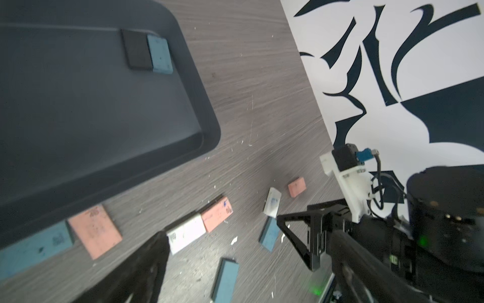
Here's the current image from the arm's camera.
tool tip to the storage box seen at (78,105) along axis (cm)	11.3
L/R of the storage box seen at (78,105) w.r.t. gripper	left
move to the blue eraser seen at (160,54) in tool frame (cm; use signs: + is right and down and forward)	[-11.6, -8.8, 19.4]
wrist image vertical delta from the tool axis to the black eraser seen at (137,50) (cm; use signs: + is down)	-9.3
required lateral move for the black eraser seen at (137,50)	left
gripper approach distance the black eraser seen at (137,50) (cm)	17.7
